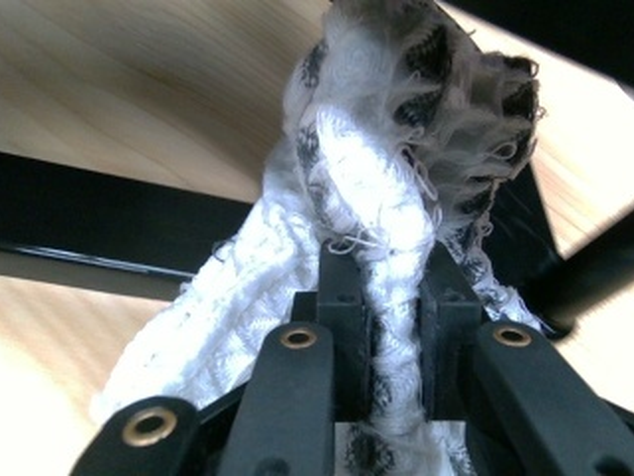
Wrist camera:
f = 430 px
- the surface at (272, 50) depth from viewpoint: 188 mm
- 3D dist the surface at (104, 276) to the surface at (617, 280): 132 mm
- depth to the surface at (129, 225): 113 mm
